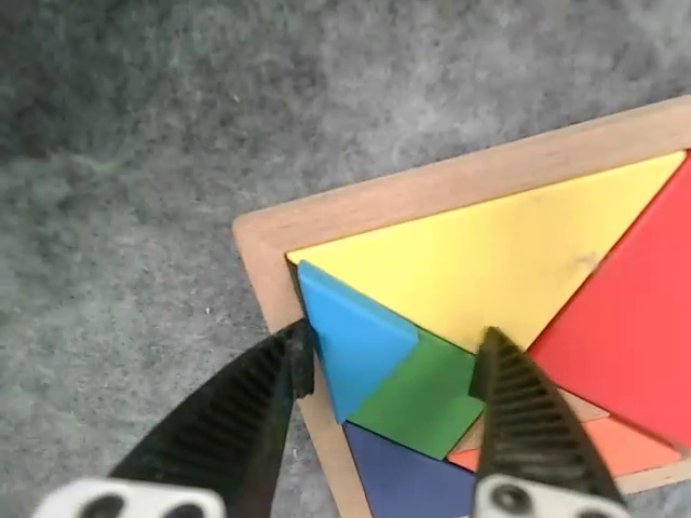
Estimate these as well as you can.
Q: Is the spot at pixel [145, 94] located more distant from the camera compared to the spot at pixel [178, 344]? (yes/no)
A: No
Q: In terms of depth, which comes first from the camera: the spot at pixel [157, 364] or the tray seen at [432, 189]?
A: tray seen at [432, 189]
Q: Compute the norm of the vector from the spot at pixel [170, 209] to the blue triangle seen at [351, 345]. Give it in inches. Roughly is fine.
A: 2
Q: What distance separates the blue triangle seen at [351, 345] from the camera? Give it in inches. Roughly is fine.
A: 5
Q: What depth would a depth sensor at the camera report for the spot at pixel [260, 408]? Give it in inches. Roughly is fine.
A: 4
